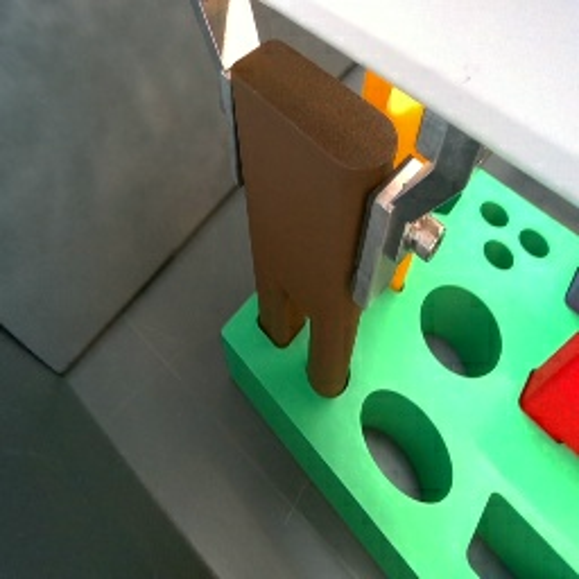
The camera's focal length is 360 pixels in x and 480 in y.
Query: How far off is the red block seen at (552, 387) from whoever took this picture?
A. 7.4 inches B. 26.8 inches C. 3.9 inches D. 14.1 inches
Result: A.
Query: Depth to the green board seen at (415, 369), please.
A. 3.5 inches B. 5.5 inches C. 8.6 inches
Result: C.
Query: Estimate, in the real 3D scene, the distance from the red block seen at (552, 387) to point (516, 528).
A. 2.4 inches B. 0.8 inches C. 1.6 inches D. 1.1 inches
Result: A.
